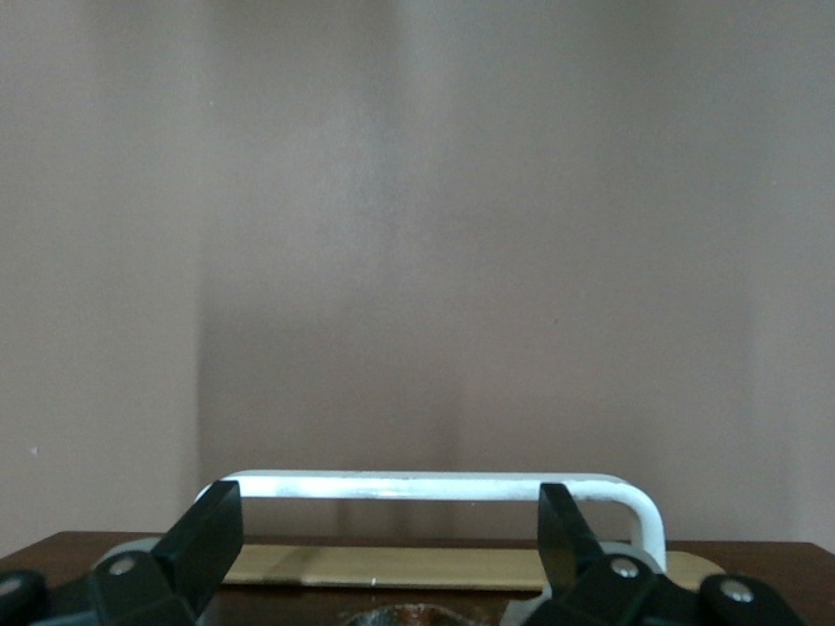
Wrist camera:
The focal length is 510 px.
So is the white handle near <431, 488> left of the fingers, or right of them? right
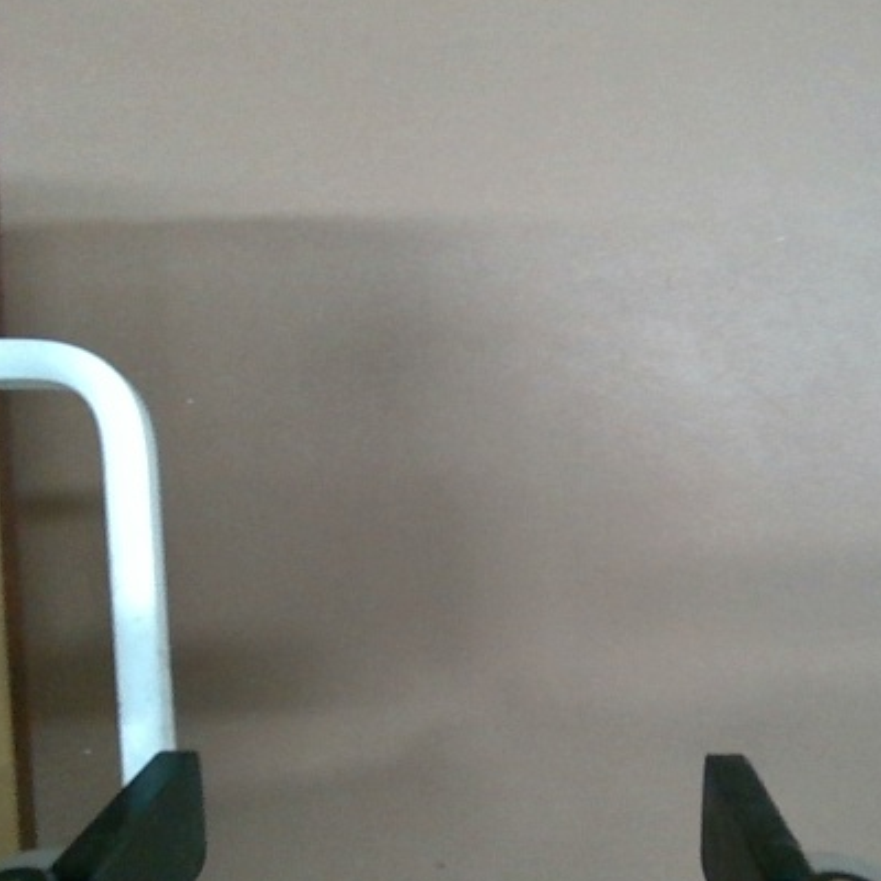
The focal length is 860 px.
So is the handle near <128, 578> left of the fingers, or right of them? left
